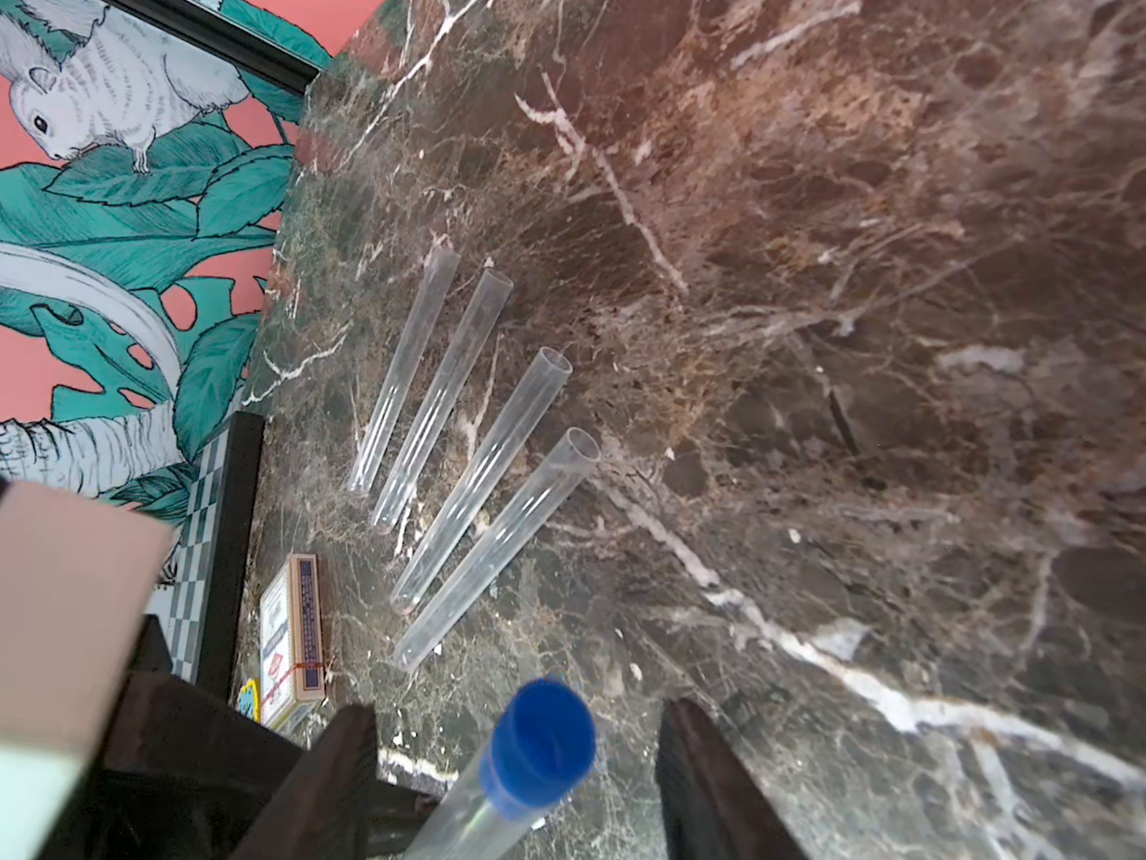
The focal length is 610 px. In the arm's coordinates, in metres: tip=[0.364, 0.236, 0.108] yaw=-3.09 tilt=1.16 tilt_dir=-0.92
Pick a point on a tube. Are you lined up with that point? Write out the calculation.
Tube: pixel (495, 286)
Where the gripper would land if it went straight down: (512, 722)
Gap right in the image: about -0.113 m
Gap up in the image: about 0.153 m
Image right, in the arm's axes = (cos(yaw), sin(yaw)) = (cos(-3.09), sin(-3.09)) = (-0.999, -0.052)
Image up, in the arm's axes = (-sin(yaw), cos(yaw)) = (0.052, -0.999)
Move = gap right * image right + gap up * image up = -0.113 * (-0.999, -0.052) + 0.153 * (0.052, -0.999) = (0.121, -0.147) m
Target = tip + move = (0.364, 0.236) + (0.121, -0.147) = (0.485, 0.089) m
Length of the move = sqrt(0.121^2 + (-0.147)^2) = 0.190 m
Lined up (within 0.02 m)? 0.190 >= 0.02, so no
